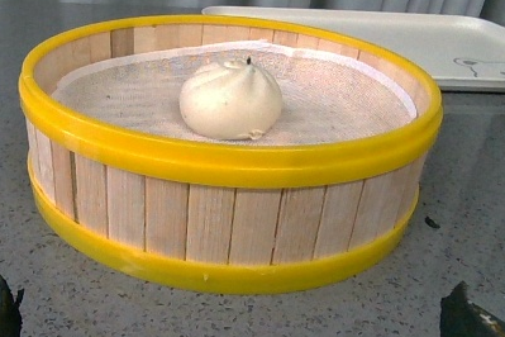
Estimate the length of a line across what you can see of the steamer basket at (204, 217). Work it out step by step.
Physical size ≈ 17.5 cm
Edge pixels: (29, 143), (421, 166)
Size in the image = √((421 − 29)² + (166 − 143)²) = 393 px
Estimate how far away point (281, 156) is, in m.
0.18
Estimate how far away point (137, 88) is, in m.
0.34
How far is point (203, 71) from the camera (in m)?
0.29
